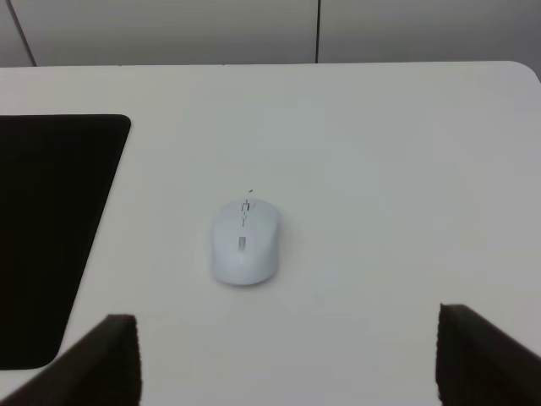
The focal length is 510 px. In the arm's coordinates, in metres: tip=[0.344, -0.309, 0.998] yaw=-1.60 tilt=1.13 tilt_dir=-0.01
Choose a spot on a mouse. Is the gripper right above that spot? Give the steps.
Mouse: pixel (244, 241)
Spot straight below the gripper: below the image
Error right in the image ≈ -0.025 m
Error up in the image ≈ 0.205 m
Image right, in the arm's axes = (cos(yaw), sin(yaw)) = (cos(-1.60), sin(-1.60)) = (-0.029, -1.000)
Image up, in the arm's axes = (-sin(yaw), cos(yaw)) = (1.000, -0.029)
Move = error right · image right + error up · image up = -0.025 · (-0.029, -1.000) + 0.205 · (1.000, -0.029) = (0.206, 0.019) m
New position = tip + move = (0.344, -0.309) + (0.206, 0.019) = (0.550, -0.290) m
Distance to move = √(0.206² + 0.019²) = 0.207 m
Lined up (within 0.02 m)? 0.207 ≥ 0.02, so no
